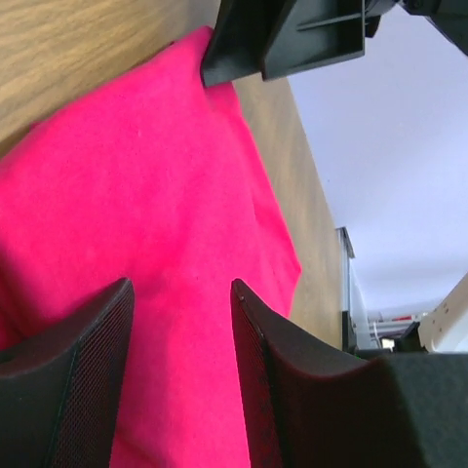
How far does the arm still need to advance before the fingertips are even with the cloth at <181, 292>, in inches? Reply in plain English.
0.3 inches from the fingertips.

